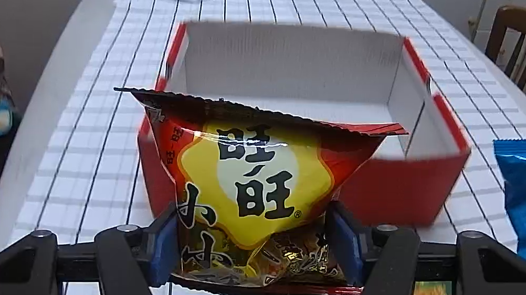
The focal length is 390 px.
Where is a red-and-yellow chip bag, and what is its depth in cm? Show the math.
Location: (253, 173)
Opposite edges: (243, 285), (266, 111)
Size in pixels = sqrt((266 - 243)^2 + (285 - 111)^2) = 176 px
Physical size: about 6.1 cm
Depth = focal length * physical size / size in pixels = 390 * 6.1 / 176 = 13.5 cm
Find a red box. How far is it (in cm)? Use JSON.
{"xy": [323, 74], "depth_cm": 49.7}
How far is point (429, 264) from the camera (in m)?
0.086
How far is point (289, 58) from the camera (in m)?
0.486
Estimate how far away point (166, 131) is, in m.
0.134
